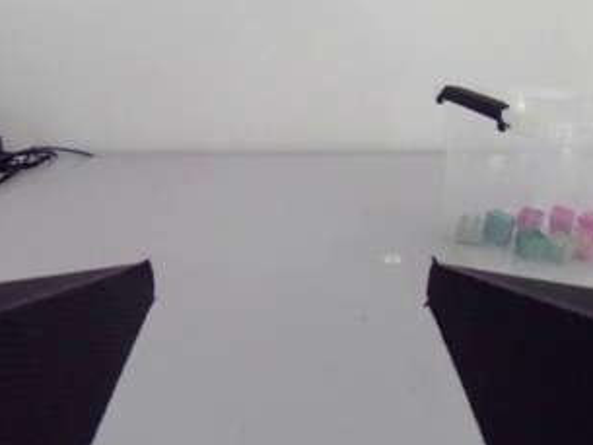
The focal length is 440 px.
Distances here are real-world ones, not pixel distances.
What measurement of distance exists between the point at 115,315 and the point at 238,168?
0.654 metres

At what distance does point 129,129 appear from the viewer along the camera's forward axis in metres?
0.770

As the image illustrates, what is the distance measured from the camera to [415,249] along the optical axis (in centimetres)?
48.7

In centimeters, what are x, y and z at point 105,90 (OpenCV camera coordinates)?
(-35.3, -23.6, 73.3)

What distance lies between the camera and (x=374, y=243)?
0.500 metres

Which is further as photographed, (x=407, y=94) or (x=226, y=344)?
(x=407, y=94)

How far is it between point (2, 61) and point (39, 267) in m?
0.531

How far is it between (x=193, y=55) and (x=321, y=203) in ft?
1.179

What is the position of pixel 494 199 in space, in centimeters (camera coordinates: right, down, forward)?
(20.6, -1.9, 42.6)

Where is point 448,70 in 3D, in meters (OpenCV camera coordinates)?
(0.287, -0.277, 0.755)

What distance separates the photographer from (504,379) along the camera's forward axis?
0.249 ft

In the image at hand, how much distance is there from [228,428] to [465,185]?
1.109 ft

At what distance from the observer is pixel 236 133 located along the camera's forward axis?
78.7cm

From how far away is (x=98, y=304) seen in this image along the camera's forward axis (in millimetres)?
81

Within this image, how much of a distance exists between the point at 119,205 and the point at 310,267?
0.299 m

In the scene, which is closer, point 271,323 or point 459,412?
point 459,412

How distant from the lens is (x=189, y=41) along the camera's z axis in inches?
27.77

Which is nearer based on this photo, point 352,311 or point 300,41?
point 352,311

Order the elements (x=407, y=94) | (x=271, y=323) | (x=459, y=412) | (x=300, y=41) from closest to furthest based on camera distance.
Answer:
(x=459, y=412) → (x=271, y=323) → (x=300, y=41) → (x=407, y=94)

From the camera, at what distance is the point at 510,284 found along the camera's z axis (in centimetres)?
7.8

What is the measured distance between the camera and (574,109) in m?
0.499

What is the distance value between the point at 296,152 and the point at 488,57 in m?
0.418

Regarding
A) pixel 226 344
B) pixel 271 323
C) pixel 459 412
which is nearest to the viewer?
pixel 459 412
